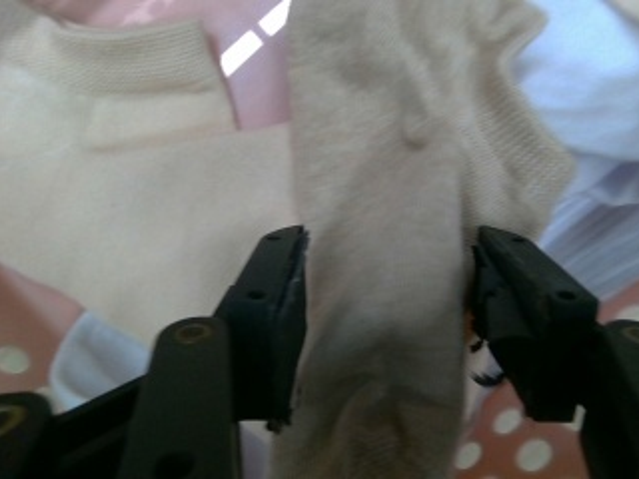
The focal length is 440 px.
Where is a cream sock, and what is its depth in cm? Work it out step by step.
Pixel: (104, 184)
Edges: (92, 309), (126, 30)
Size in the image = √((126 − 92)² + (309 − 30)²) = 281 px
Physical size ≈ 8.1 cm
Depth = focal length × physical size ÷ size in the image = 440 × 8.1 ÷ 281 = 12.7 cm
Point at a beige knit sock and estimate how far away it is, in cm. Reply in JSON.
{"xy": [430, 158], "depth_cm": 9.3}
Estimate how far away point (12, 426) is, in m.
0.05
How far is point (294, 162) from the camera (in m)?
0.12
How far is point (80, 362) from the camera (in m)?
0.13
